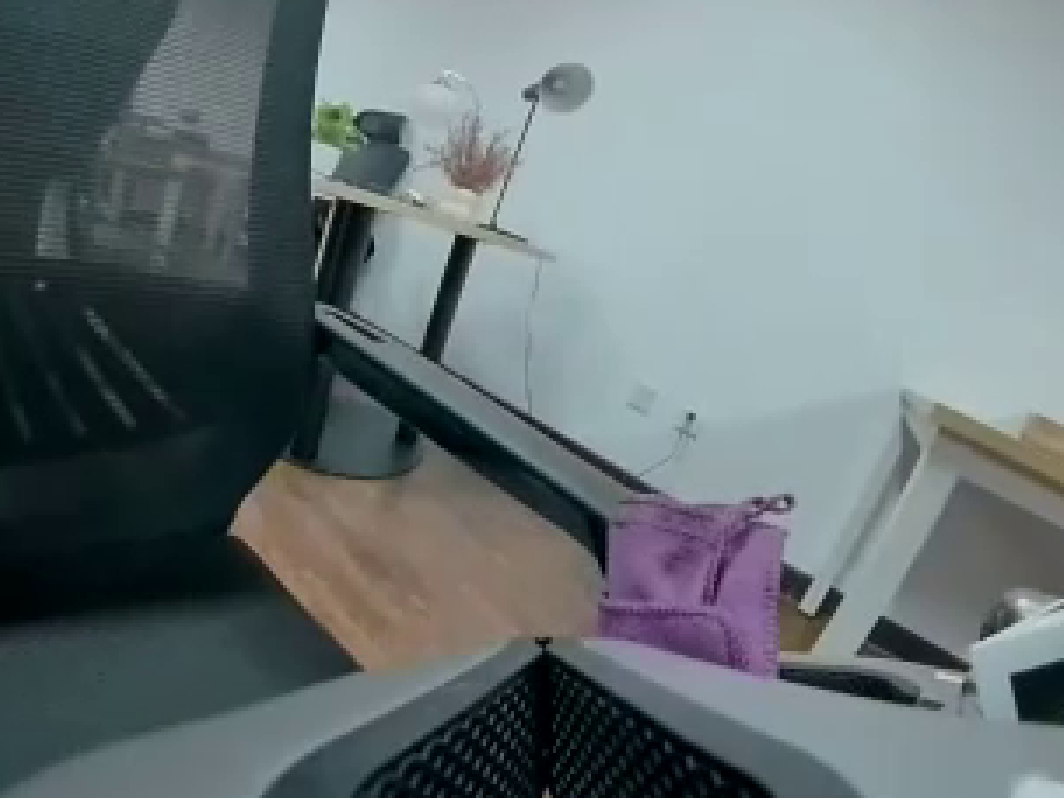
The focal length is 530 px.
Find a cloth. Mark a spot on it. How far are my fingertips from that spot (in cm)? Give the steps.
Where the fingertips would meet: pixel (565, 631), depth: about 11.0 cm
Cloth: pixel (698, 575), depth: about 18.1 cm
Forward = object depth - fingertip depth = 18.1 - 11.0 = 7.1 cm
Right of the fingertips: about 5.4 cm
Down from the fingertips: about 1.5 cm
Total distance = sqrt(forward^2 + right^2 + down^2) = sqrt(7.1^2 + 5.4^2 + 1.5^2) = 9.0 cm
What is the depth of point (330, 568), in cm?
104.5
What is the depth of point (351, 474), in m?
1.411
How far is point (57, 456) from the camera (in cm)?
25.5
